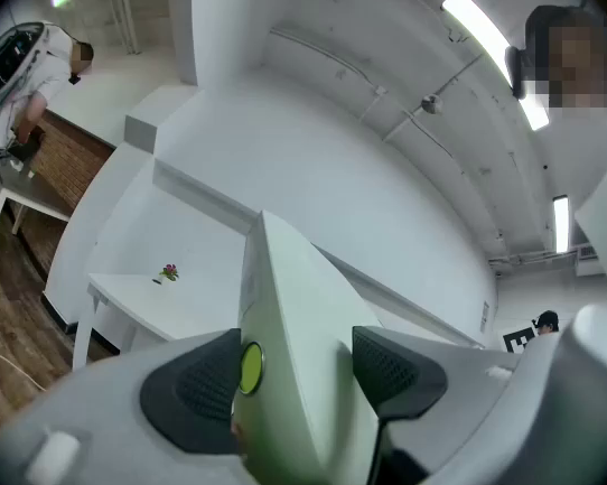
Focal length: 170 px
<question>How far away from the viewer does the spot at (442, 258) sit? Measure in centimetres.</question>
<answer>177.5</answer>
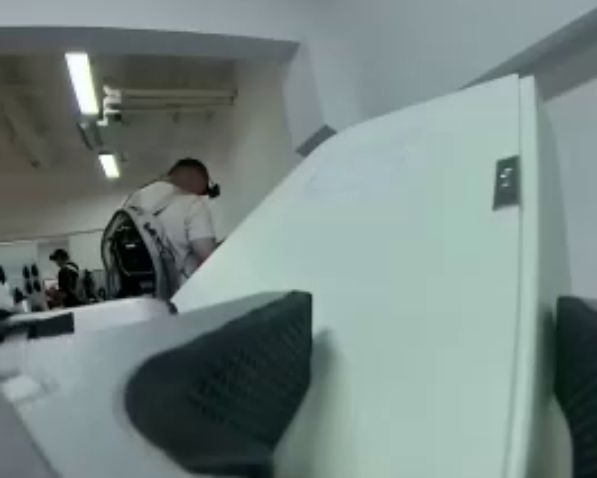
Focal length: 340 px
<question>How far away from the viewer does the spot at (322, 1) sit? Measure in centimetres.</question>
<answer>178.1</answer>
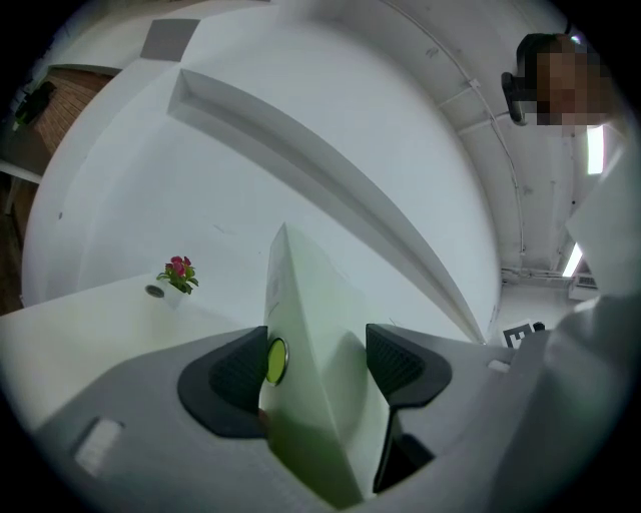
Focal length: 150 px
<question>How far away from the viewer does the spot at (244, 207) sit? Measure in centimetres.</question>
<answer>53.3</answer>
